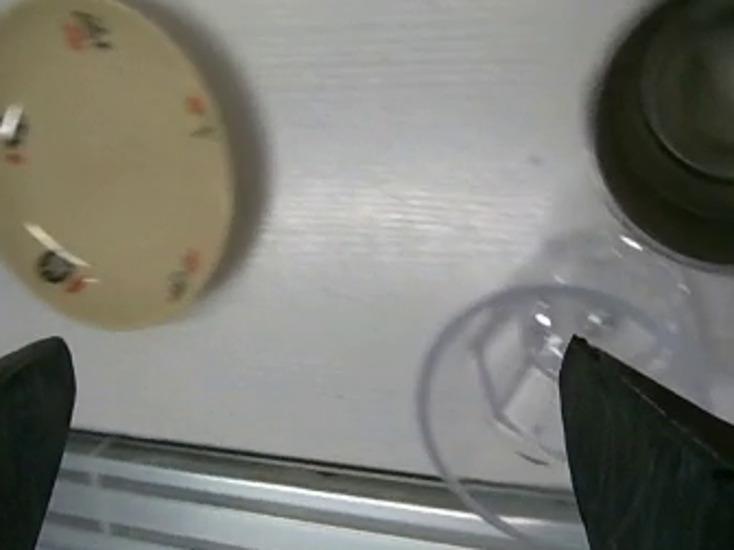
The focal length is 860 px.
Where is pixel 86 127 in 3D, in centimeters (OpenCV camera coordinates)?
(-12.8, -6.7, 38.7)

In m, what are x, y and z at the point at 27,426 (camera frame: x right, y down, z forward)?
(-0.052, 0.023, 0.129)

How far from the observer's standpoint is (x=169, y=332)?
0.407 metres

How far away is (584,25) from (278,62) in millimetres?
120

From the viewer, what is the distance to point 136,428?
43.4 cm

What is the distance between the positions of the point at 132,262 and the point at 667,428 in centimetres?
32.7

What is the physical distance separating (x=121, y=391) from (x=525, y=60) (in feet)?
0.846

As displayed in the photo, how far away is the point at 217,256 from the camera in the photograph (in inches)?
14.37

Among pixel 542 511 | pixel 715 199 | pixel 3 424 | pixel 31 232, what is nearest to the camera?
pixel 3 424

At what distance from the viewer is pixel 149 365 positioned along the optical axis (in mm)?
418

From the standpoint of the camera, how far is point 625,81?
0.865 ft

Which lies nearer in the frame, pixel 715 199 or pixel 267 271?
pixel 715 199

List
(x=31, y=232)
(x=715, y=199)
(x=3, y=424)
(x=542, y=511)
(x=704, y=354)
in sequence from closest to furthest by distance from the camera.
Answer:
(x=3, y=424) < (x=715, y=199) < (x=704, y=354) < (x=542, y=511) < (x=31, y=232)

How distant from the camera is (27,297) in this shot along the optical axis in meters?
0.437

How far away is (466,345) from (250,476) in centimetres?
13.4

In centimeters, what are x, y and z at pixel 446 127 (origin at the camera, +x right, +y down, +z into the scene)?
(3.0, -5.6, 32.4)

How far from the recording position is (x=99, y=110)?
38.1 cm

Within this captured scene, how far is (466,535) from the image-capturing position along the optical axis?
0.374 m

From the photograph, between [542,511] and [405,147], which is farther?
[542,511]

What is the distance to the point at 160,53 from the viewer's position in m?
0.354

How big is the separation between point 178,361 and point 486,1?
219 millimetres

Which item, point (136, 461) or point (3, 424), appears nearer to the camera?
point (3, 424)

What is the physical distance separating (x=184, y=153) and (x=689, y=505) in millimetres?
306
